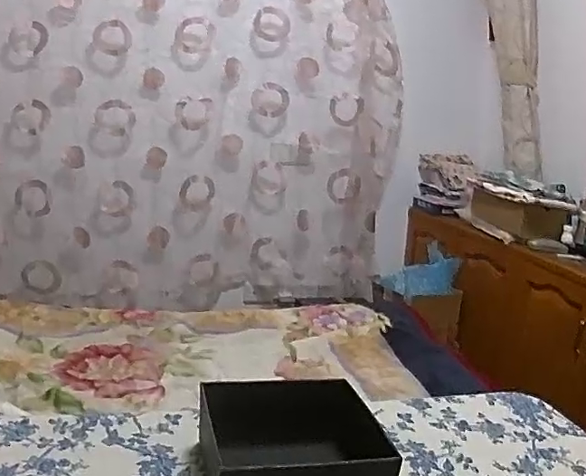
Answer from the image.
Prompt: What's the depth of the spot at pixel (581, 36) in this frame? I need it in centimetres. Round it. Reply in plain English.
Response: 197 cm or so.

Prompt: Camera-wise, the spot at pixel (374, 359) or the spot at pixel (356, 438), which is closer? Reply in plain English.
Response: Pretty sure it's the spot at pixel (356, 438).

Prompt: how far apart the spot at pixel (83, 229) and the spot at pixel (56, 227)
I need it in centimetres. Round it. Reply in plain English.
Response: That's roughly 11 cm.

